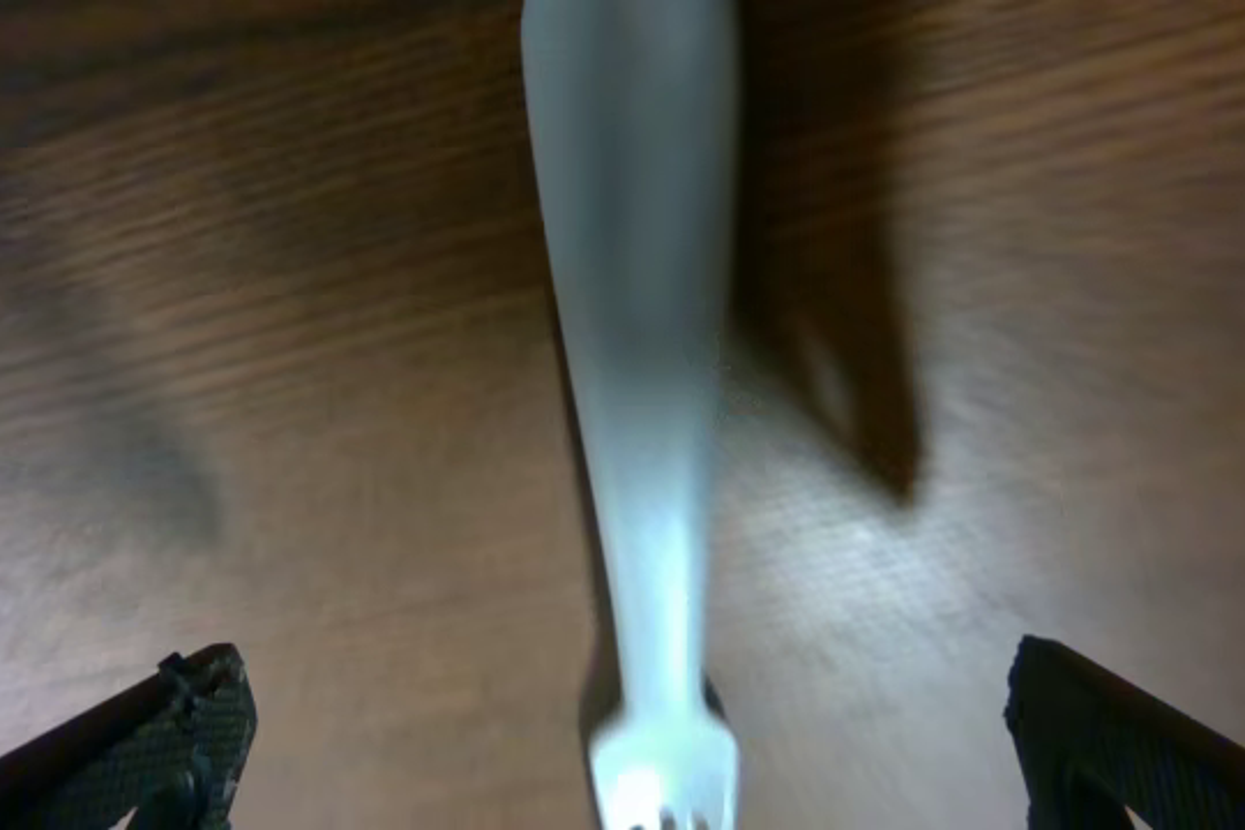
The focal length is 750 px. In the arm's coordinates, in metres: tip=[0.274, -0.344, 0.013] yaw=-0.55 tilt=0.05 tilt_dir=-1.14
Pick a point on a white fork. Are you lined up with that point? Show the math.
White fork: pixel (630, 58)
Where the gripper would land: (606, 618)
Gap right in the image ~ 0.002 m
Gap up in the image ~ 0.072 m
Image right, in the arm's axes = (cos(yaw), sin(yaw)) = (cos(-0.55), sin(-0.55)) = (0.853, -0.523)
Image up, in the arm's axes = (-sin(yaw), cos(yaw)) = (0.523, 0.853)
Move = gap right * image right + gap up * image up = 0.002 * (0.853, -0.523) + 0.072 * (0.523, 0.853) = (0.039, 0.060) m
New position = tip + move = (0.274, -0.344) + (0.039, 0.060) = (0.313, -0.284) m
Distance to move = sqrt(0.039**2 + 0.060**2) = 0.072 m
Lined up (within 0.02 m)? 0.072 >= 0.02, so no
